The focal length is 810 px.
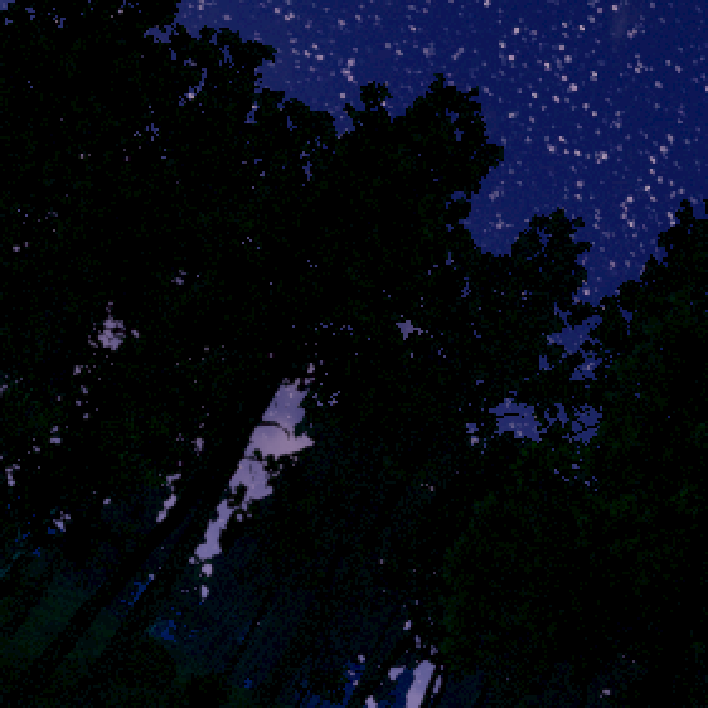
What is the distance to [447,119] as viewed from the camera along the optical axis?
44850 mm

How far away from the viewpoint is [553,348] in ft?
197

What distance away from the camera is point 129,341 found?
2399 centimetres

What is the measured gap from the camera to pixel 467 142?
46.2 m
